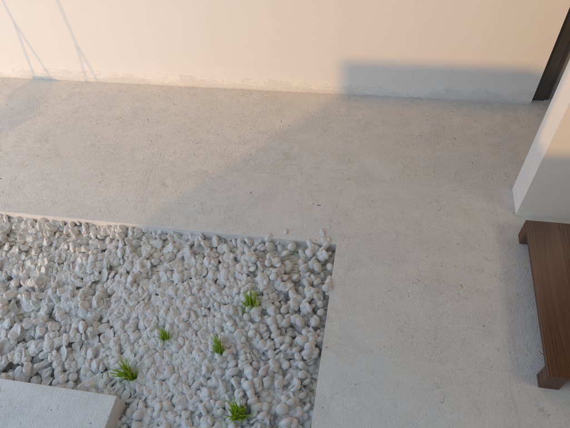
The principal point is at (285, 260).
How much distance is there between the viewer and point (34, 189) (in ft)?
8.25

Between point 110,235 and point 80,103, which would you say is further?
point 80,103

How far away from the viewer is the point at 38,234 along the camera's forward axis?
239 cm

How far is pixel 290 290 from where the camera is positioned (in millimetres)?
2045

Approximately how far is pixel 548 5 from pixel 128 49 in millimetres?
2178

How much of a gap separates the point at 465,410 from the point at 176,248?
1386mm

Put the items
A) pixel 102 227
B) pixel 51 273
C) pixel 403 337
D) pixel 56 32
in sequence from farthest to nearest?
pixel 56 32 → pixel 102 227 → pixel 51 273 → pixel 403 337

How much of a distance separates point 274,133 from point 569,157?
1.41 m

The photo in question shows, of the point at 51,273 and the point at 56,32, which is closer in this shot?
the point at 51,273

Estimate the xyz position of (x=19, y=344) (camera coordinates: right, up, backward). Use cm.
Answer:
(-109, -35, -202)

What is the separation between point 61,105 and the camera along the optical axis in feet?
9.59

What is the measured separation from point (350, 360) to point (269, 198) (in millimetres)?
913

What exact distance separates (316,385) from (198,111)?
5.69 ft

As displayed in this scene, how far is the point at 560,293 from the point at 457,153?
0.92 metres

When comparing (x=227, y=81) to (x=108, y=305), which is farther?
(x=227, y=81)

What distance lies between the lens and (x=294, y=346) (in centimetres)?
192

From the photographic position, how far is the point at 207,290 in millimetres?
2101

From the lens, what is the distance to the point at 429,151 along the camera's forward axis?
8.20ft

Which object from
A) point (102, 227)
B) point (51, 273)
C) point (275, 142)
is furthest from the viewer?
point (275, 142)

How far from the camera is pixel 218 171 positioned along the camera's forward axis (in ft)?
8.23

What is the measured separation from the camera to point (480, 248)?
2.13m

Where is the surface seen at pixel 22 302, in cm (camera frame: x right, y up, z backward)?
(-115, -18, -216)

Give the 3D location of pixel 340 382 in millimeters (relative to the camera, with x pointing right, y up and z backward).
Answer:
(204, -450, -1812)
